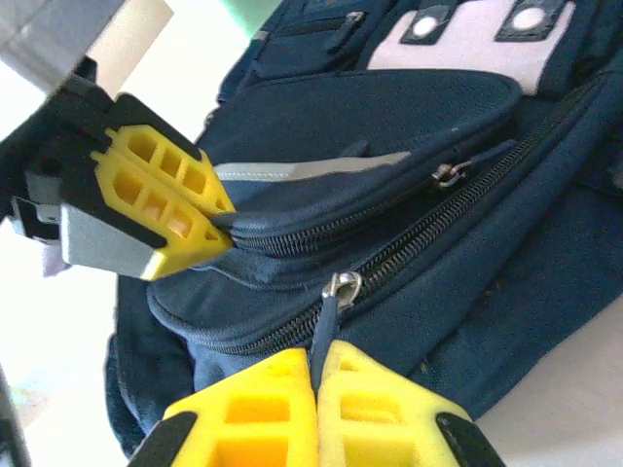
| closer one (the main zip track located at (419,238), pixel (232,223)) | The main zip track located at (419,238) |
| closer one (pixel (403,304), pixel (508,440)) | Pixel (403,304) |
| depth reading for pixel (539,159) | 13.8 centimeters |
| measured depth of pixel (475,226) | 13.3 centimeters |
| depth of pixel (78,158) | 12.7 centimeters |
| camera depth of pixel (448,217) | 13.2 centimeters |
